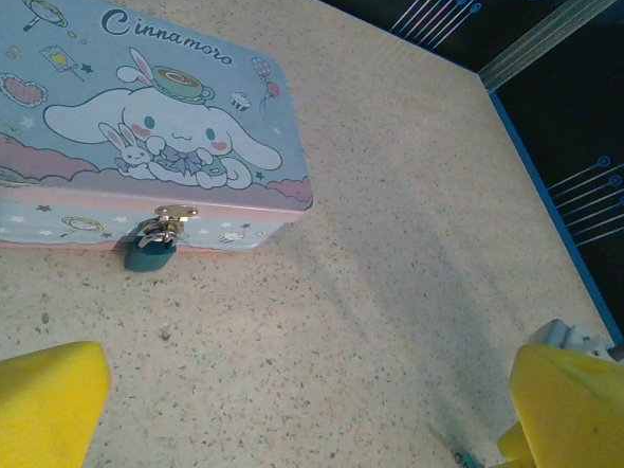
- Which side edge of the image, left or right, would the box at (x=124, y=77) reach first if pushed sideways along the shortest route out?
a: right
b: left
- b: left
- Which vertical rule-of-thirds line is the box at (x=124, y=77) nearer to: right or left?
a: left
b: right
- a: left
